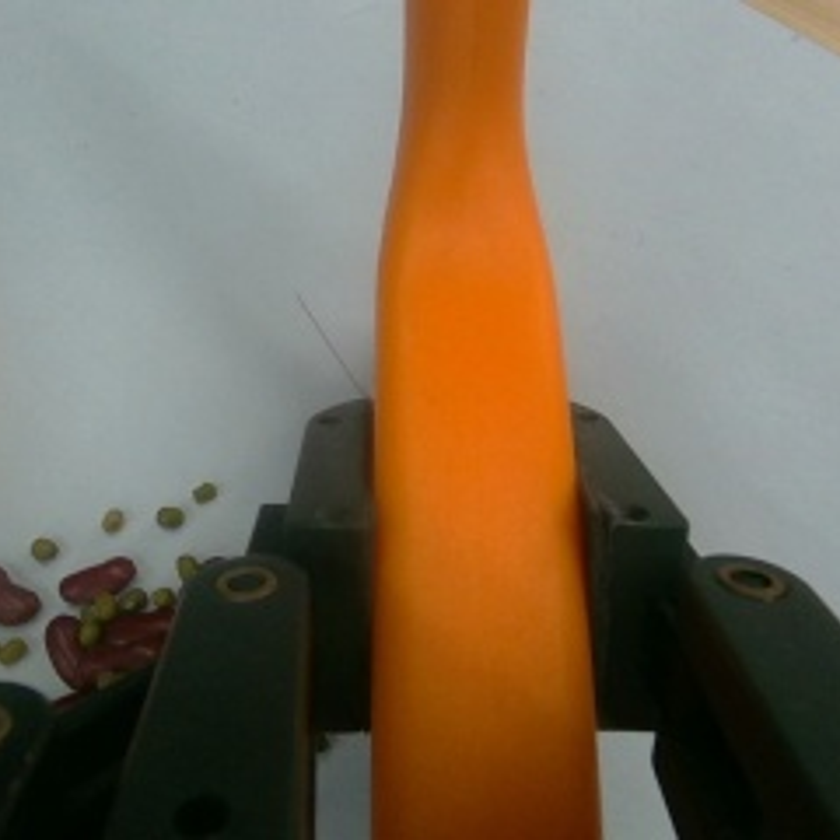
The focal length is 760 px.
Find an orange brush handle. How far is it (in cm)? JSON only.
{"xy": [484, 708], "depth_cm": 7.3}
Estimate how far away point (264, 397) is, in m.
0.16
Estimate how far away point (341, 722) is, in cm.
7.9
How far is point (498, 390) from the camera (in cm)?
8.9
